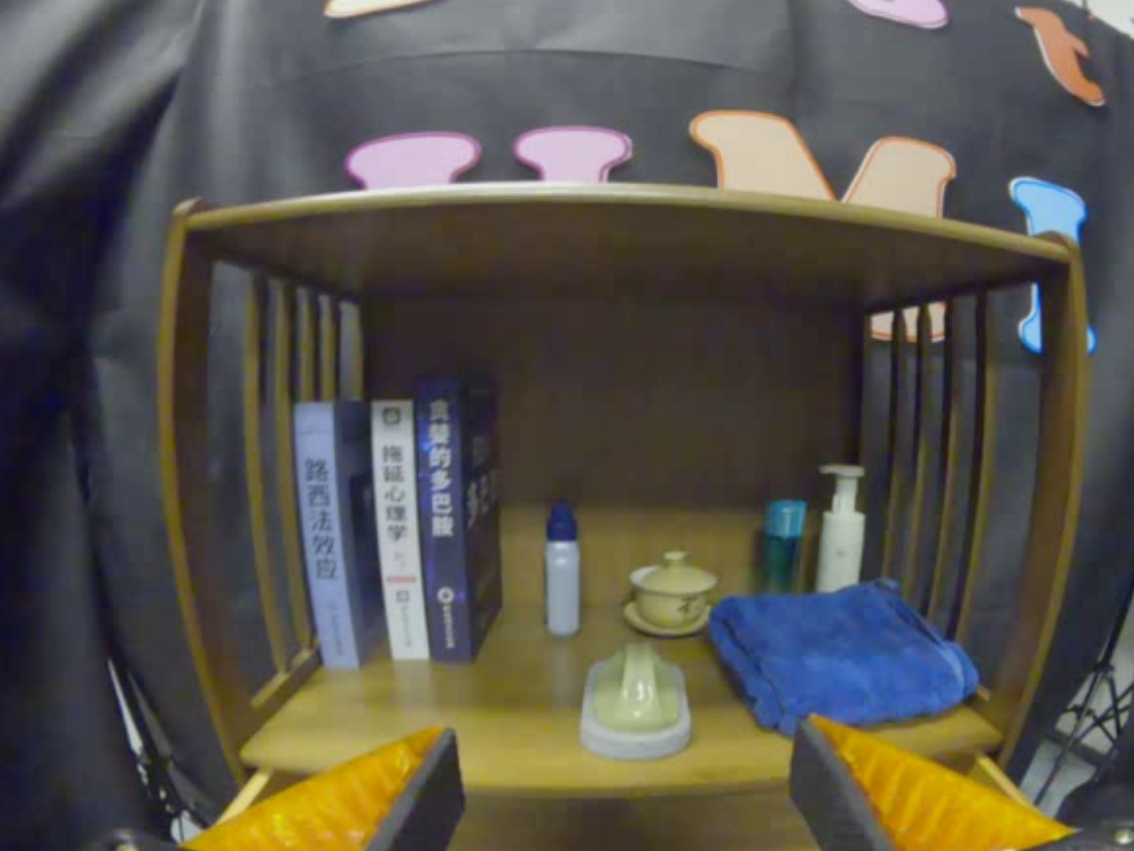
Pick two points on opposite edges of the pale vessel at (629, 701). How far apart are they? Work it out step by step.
Actual size ≈ 7.2 cm
Opposite edges: (581, 701), (689, 701)
Size in the image = 689 − 581 = 108 px
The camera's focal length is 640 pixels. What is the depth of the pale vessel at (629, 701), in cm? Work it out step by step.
Depth = focal length × actual size / size in the image = 640 × 7.2 / 108 = 42.7 cm
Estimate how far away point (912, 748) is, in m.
0.383
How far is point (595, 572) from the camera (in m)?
0.694
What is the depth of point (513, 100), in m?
0.589
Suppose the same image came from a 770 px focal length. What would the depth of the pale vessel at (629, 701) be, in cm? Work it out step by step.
Depth = focal length × actual size / size in the image = 770 × 7.2 / 108 = 51.3 cm
